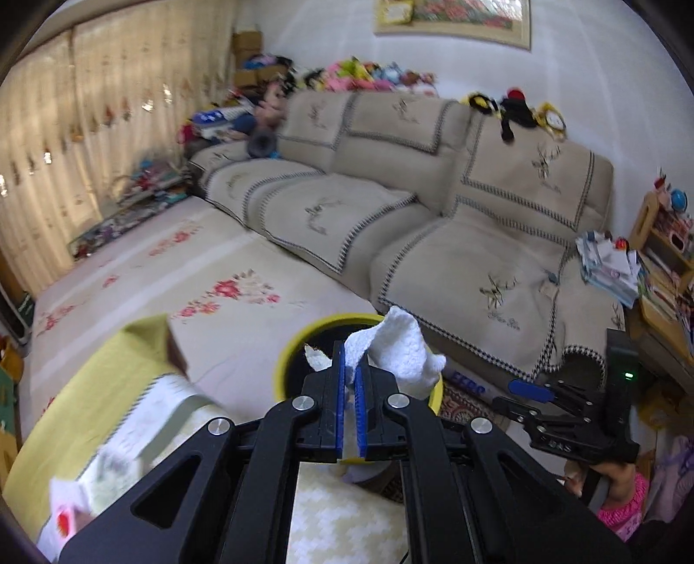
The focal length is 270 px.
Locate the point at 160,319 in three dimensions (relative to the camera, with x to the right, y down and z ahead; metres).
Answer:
(-0.352, 0.063, 0.419)

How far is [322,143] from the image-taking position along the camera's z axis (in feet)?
5.360

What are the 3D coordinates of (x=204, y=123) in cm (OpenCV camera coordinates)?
(-113.9, -132.1, 164.6)

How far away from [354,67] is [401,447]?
6.799 ft

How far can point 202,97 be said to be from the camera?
1.899 meters

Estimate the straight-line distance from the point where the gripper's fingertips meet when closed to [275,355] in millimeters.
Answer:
884

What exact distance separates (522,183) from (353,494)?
4.228 ft

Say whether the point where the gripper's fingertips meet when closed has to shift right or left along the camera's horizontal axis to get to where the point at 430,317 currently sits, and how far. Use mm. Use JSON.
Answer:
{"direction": "right", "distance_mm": 290}

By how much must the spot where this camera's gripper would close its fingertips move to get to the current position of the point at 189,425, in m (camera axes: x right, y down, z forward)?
(-0.190, 0.136, 0.122)

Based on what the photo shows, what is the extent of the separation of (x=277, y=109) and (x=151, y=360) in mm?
2226

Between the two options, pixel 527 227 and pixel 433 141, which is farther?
pixel 433 141

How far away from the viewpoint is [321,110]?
1569 mm

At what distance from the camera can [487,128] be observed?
1003 mm

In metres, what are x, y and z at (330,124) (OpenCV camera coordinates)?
(-0.095, -1.089, 1.562)

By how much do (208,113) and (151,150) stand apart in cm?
82.5

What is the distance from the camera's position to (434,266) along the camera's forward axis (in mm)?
883

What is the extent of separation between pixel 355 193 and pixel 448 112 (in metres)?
0.689

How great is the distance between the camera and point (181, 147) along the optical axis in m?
2.032

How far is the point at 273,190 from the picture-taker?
53.50 inches

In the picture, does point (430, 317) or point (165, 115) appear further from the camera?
point (165, 115)

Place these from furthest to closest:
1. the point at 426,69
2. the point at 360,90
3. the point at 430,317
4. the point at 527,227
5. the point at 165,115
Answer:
the point at 165,115
the point at 360,90
the point at 426,69
the point at 527,227
the point at 430,317

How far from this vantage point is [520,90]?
35.06 inches

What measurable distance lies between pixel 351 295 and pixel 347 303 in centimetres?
4.6

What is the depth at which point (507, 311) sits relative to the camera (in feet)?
2.430

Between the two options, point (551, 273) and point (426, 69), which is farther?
point (426, 69)

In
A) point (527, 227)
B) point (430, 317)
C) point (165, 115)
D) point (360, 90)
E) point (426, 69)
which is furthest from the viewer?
point (165, 115)

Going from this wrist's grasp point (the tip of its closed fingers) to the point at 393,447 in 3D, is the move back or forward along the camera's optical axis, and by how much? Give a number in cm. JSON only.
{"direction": "back", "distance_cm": 7.0}
